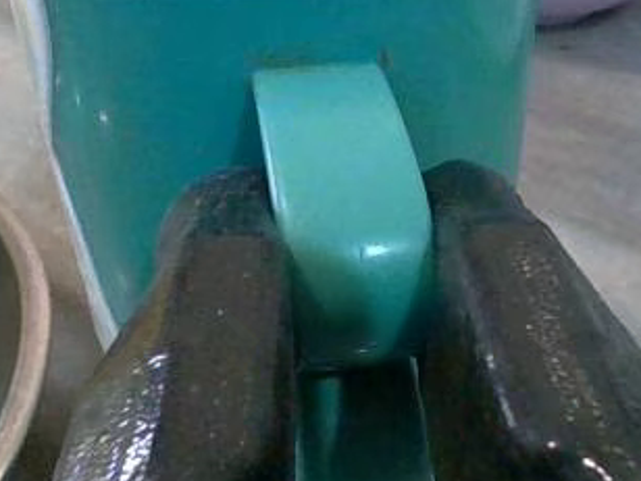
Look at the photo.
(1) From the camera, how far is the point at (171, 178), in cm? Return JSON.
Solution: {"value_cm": 11.0}
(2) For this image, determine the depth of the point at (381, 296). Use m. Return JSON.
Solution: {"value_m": 0.075}
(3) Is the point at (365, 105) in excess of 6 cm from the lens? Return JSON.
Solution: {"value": true}
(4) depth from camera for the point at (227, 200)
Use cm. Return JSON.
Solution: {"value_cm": 8.3}
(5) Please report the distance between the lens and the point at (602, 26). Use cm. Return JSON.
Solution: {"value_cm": 31.1}
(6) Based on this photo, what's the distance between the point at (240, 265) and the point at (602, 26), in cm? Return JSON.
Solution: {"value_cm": 27.9}
